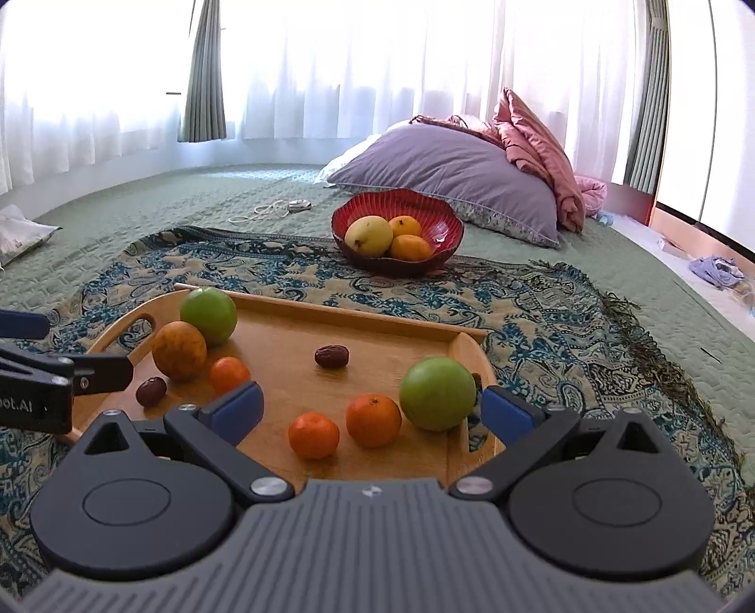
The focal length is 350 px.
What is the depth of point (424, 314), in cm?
43.8
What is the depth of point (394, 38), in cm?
130.8
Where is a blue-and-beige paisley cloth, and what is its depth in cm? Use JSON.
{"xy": [543, 321], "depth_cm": 44.1}
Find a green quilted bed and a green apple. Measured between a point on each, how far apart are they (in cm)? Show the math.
Green quilted bed: at (142, 203), depth ~ 92.5 cm
Green apple: at (437, 394), depth ~ 24.4 cm
Difference across the image ~ 87.3 cm
Depth difference = 92.5 - 24.4 = 68.1 cm
Straight-line distance = sqrt(difference across the image**2 + depth difference**2) = sqrt(87.3**2 + 68.1**2) = 110.7 cm
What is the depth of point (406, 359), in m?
0.346
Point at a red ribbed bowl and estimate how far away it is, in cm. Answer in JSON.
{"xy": [448, 227], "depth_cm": 58.4}
